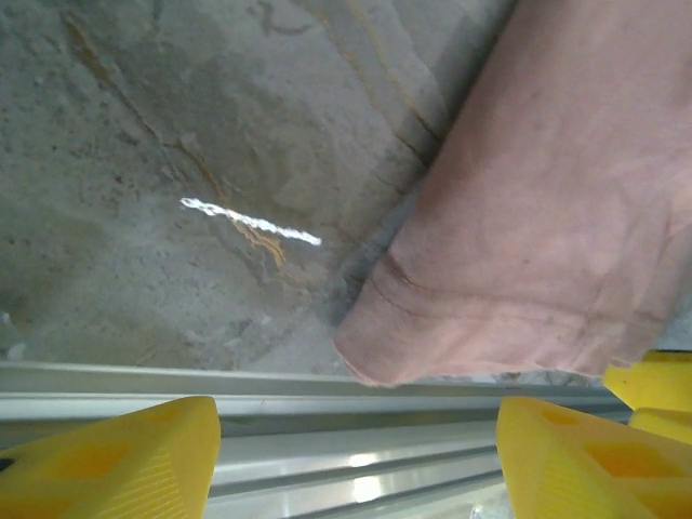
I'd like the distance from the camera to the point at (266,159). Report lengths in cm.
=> That's 7.5cm.
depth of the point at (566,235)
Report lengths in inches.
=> Somewhere near 4.9in.
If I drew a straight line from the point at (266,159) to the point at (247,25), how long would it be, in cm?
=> They're about 2.1cm apart.
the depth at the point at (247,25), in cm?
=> 6.2cm from the camera.
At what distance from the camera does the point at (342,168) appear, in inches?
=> Around 3.3in.
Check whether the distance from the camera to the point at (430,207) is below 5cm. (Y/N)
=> N
